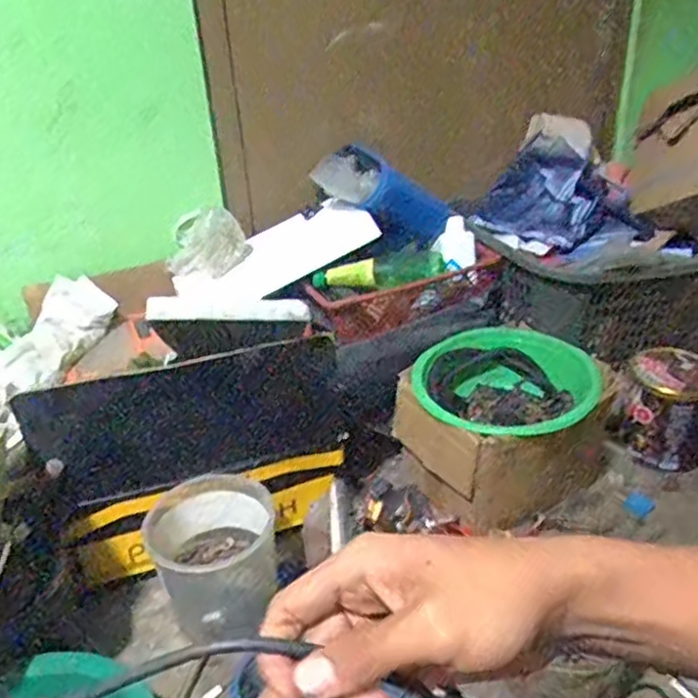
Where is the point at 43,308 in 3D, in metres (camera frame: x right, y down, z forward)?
(-0.477, -0.063, 1.079)

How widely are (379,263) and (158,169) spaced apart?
1.234 feet

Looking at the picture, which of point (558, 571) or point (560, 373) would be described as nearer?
point (558, 571)

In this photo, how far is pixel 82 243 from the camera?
109.8 centimetres

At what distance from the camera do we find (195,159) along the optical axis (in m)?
1.07

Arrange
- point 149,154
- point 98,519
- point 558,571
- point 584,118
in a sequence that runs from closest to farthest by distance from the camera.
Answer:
point 558,571
point 98,519
point 149,154
point 584,118

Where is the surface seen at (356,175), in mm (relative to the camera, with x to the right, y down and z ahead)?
(11, -269, 1069)

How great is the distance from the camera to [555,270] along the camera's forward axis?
1160mm

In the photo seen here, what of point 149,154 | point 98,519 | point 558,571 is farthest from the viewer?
point 149,154

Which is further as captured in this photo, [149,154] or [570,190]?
[570,190]

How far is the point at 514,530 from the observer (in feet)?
3.33

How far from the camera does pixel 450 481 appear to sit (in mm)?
1001

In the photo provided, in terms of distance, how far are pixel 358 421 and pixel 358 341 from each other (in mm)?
124

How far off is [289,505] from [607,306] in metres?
0.63

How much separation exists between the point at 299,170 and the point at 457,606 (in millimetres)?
952

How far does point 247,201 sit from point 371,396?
1.370 feet

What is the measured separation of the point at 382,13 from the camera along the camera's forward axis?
92.3cm

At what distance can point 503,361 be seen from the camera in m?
1.12

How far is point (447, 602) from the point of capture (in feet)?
0.92

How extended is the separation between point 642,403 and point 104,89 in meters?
0.94

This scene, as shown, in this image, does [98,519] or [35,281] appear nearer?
[98,519]

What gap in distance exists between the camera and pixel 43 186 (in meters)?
1.05

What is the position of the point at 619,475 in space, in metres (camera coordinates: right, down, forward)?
(0.435, 0.204, 1.112)
